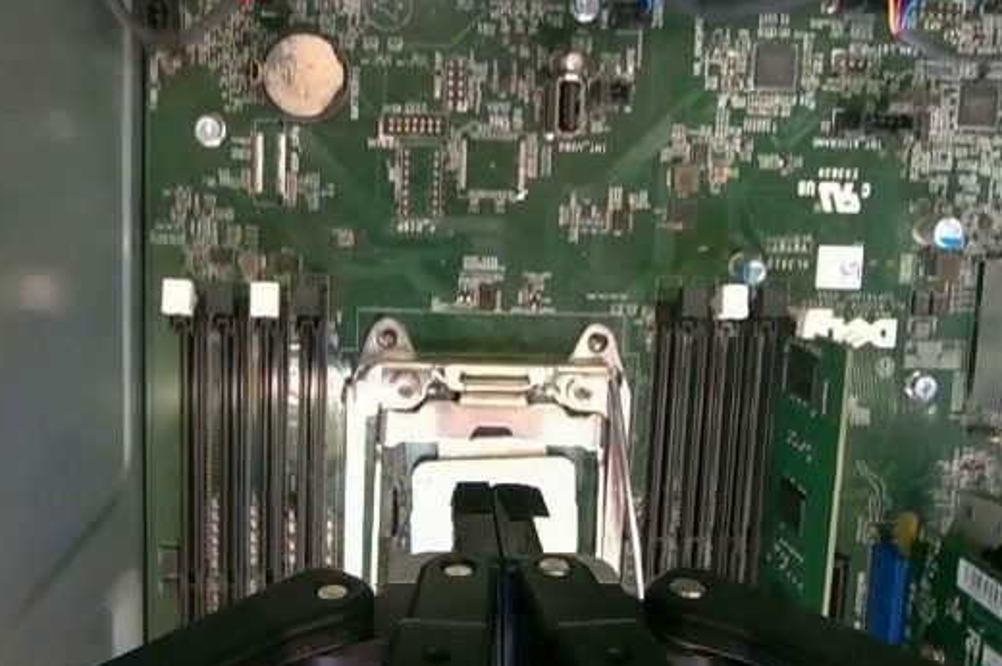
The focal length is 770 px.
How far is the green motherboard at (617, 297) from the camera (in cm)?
21.1
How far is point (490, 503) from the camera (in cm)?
14.6
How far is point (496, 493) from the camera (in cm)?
15.0
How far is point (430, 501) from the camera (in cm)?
19.8
